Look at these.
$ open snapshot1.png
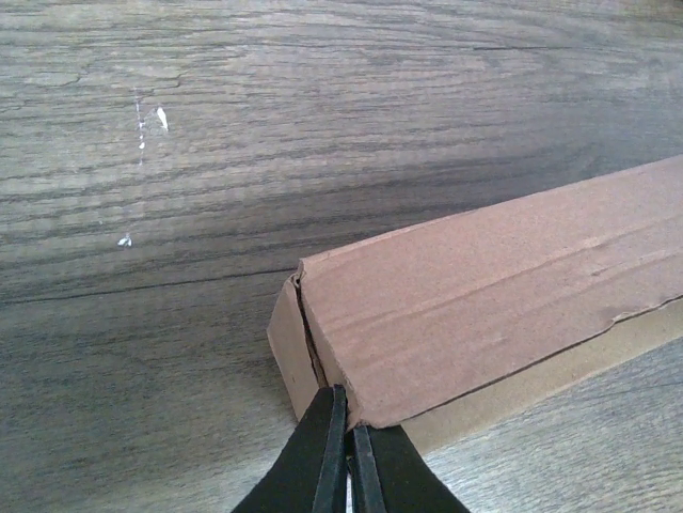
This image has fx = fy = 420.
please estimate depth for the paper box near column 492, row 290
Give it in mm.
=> approximately 107mm
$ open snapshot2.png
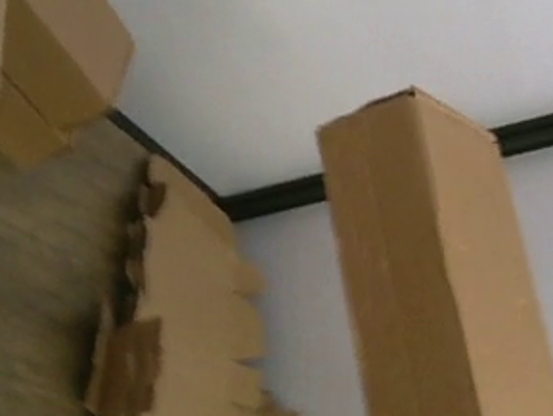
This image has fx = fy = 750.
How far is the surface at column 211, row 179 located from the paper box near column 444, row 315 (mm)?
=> approximately 714mm
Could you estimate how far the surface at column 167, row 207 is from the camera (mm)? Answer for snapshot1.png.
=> approximately 191mm
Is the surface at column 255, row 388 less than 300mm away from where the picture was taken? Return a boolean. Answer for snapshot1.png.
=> true
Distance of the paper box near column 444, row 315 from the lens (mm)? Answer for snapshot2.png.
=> approximately 297mm
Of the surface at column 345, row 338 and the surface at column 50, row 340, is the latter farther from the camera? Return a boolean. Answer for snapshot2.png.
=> false
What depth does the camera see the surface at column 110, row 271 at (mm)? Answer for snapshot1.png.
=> approximately 179mm
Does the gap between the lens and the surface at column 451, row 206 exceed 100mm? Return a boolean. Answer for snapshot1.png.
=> true
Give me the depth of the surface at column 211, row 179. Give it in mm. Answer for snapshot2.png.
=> approximately 990mm
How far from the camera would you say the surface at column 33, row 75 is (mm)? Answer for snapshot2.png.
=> approximately 566mm
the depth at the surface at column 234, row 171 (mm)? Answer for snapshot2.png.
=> approximately 972mm
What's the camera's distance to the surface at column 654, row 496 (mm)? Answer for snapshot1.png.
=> approximately 211mm
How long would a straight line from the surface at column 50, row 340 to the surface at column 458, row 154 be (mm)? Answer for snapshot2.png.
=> approximately 411mm
